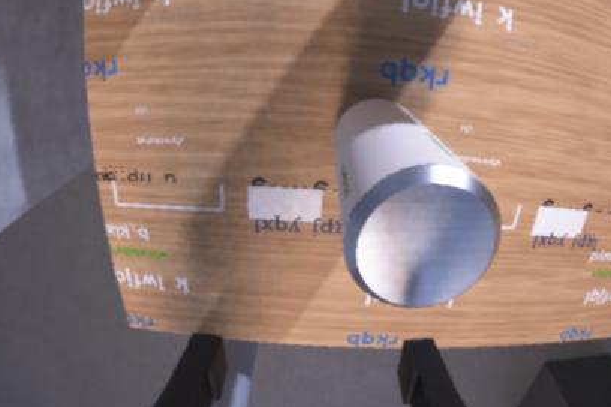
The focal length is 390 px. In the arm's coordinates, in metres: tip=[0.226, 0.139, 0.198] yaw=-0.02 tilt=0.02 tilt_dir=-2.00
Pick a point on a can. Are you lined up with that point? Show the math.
Can: at (409, 210)
Where the gripper would land: (318, 182)
Error right in the image ≈ 0.027 m
Error up in the image ≈ 0.044 m, ignoring height (the point only appears below the landing spot because of the viewpoint)
Image right, in the arm's axes = (cos(yaw), sin(yaw)) = (cos(-0.02), sin(-0.02)) = (1.000, -0.020)
Image up, in the arm's axes = (-sin(yaw), cos(yaw)) = (0.020, 1.000)
Move = error right × image right + error up × image up = 0.027 × (1.000, -0.020) + 0.044 × (0.020, 1.000) = (0.028, 0.043) m
Target = tip + move = (0.226, 0.139) + (0.028, 0.043) = (0.254, 0.182) m
Length of the move = √(0.028² + 0.043²) = 0.051 m
Lined up (within 0.02 m)? 0.051 ≥ 0.02, so no
